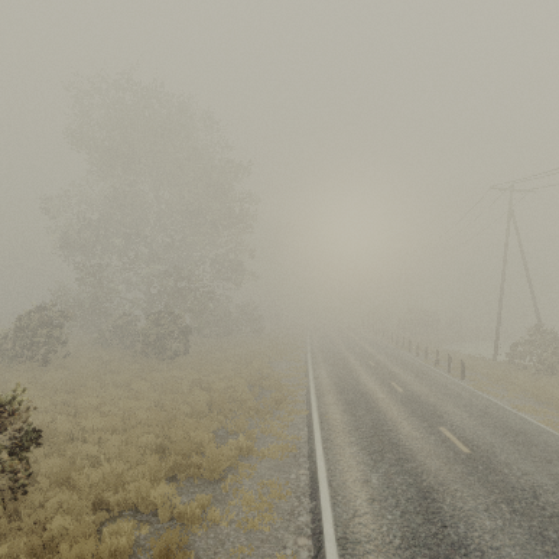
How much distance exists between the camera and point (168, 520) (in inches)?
307

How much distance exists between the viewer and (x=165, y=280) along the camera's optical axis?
3290cm

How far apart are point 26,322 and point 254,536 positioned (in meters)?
18.6

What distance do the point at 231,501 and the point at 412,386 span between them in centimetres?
1308

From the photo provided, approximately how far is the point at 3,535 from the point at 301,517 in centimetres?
488

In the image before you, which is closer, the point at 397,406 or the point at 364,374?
the point at 397,406

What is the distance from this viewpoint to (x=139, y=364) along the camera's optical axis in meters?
22.4

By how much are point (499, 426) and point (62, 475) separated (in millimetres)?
11764

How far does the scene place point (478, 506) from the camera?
7.96 meters

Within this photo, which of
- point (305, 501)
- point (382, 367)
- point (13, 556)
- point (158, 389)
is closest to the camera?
point (13, 556)

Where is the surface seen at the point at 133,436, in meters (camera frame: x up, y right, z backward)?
(-3.78, -3.43, -11.01)

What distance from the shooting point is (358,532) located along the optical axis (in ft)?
23.4

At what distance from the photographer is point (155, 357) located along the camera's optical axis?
2639 cm

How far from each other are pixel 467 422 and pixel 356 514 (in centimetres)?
757

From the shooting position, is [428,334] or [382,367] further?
[428,334]

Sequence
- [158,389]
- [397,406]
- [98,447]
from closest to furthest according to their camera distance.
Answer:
[98,447] → [397,406] → [158,389]

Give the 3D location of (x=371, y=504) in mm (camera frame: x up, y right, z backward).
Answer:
(-4085, 1677, -8085)

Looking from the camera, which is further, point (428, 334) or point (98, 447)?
point (428, 334)

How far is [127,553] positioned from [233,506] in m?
2.23

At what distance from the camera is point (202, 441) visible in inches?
447

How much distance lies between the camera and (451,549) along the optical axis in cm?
655

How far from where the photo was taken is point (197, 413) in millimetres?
13866
